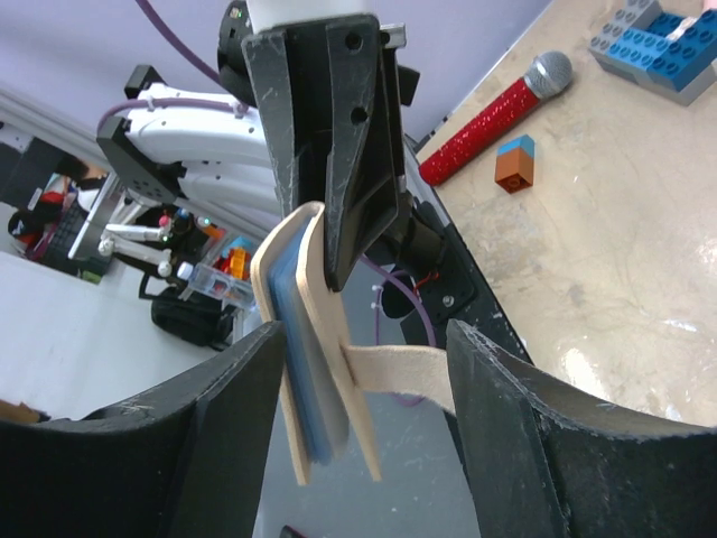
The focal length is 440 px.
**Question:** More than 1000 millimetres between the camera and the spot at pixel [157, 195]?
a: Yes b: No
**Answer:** b

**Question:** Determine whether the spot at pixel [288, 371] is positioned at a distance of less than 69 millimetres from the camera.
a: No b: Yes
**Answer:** a

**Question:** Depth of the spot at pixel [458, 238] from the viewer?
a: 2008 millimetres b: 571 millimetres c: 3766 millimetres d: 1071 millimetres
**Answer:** b

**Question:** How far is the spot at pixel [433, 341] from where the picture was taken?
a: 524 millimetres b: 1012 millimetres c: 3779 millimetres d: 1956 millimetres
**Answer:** a

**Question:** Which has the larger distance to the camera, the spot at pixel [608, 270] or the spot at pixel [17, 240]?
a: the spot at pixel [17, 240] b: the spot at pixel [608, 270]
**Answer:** a

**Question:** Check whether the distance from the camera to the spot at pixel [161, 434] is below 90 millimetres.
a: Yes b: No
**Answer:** a

